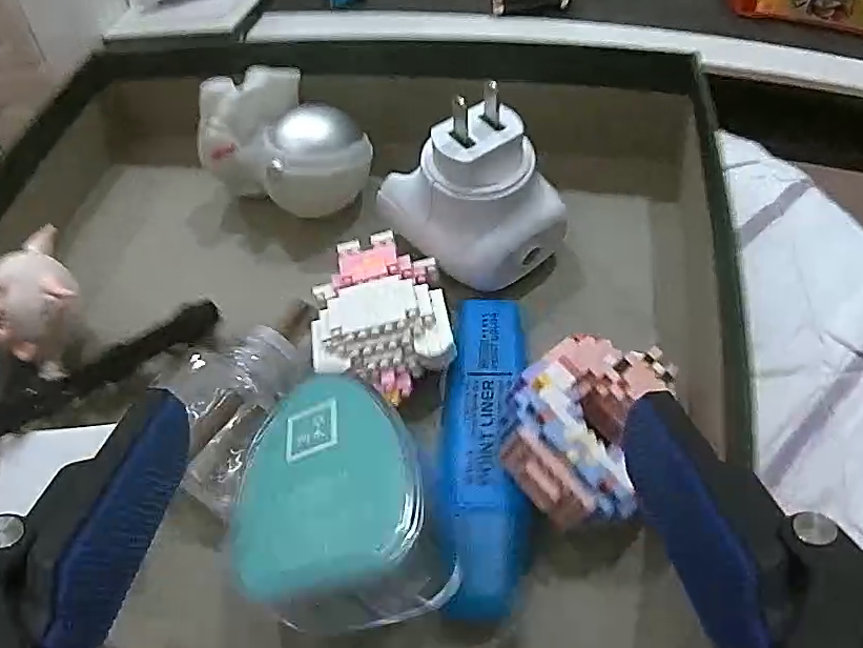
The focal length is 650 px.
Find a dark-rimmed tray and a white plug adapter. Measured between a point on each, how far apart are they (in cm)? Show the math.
Dark-rimmed tray: at (716, 245), depth ~ 17.7 cm
White plug adapter: at (478, 194), depth ~ 20.1 cm
Offset in the image plane ~ 7.1 cm
Depth offset = 20.1 - 17.7 = 2.4 cm
Distance = sqrt(offset in the image plane**2 + depth offset**2) = sqrt(7.1**2 + 2.4**2) = 7.5 cm
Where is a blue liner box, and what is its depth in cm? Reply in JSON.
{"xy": [481, 445], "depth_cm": 17.3}
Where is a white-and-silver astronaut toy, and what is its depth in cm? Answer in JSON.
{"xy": [290, 150], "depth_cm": 23.4}
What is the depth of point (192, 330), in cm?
21.4
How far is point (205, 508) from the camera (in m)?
0.183
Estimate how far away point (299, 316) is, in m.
0.219
